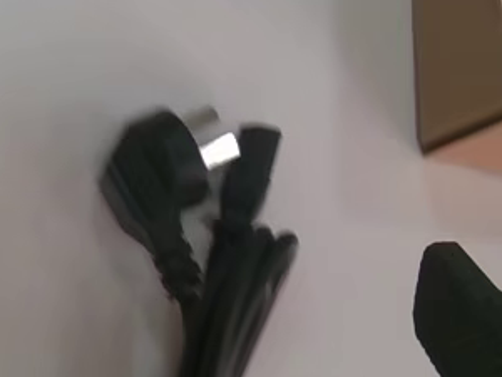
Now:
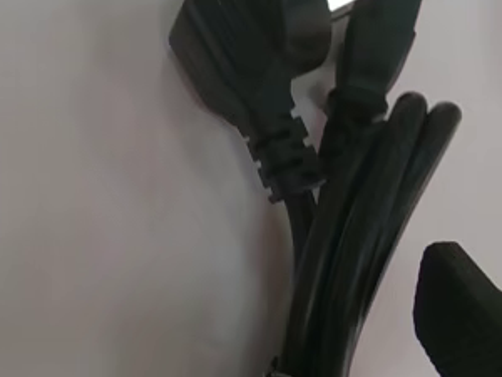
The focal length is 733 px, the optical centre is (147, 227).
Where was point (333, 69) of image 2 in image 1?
[217, 203]
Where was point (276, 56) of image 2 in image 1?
[168, 197]
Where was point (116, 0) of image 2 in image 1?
[57, 152]
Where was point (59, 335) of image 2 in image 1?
out of view
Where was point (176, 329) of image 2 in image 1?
out of view
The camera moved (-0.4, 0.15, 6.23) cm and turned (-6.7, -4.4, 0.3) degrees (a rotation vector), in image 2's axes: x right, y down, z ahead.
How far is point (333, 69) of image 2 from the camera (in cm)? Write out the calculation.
Same point in image 1: (217, 203)
Lens distortion: small
Corrected for the turn = (217, 203) rotated by (6.7, 4.4, -0.3) degrees = (275, 115)
Parallax in x = 275 - 333 = -58 px
Pixels from centre = 275 - 147 = 128 px
Depth = (focal length × move right - pixels from centre × move ahead) / parallax = (733 × (-0.4) - 128 × 6.23) / (-58) = (-293.2 - 797.44) / (-58) = -1090.64 / (-58) = 18.8 cm
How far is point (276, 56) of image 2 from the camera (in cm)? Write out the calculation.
Same point in image 1: (168, 197)
Lens distortion: small
Corrected for the turn = (168, 197) rotated by (6.7, 4.4, -0.3) degrees = (225, 110)
Parallax in y = 110 - 56 = 54 px
Pixels from centre = 110 - 227 = -117 px
Depth = (focal length × move down - pixels from centre × move ahead) / parallax = (733 × 0.15 - (-117) × 6.23) / 54 = (109.95 - (-728.91)) / 54 = 838.86 / 54 = 15.5 cm
